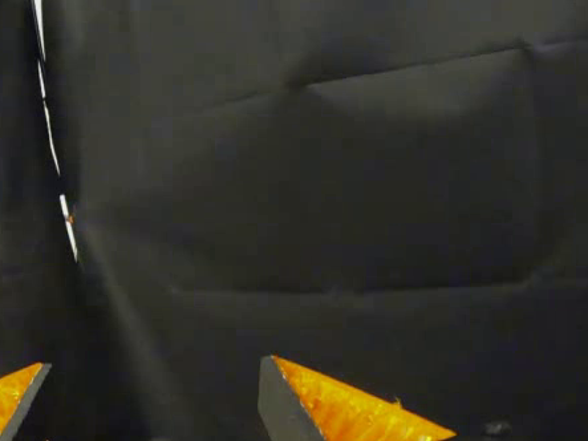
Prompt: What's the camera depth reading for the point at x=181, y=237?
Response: 79.3 cm.

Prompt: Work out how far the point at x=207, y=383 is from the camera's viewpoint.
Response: 79.7 cm.

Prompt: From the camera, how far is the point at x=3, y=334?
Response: 69.7 cm.

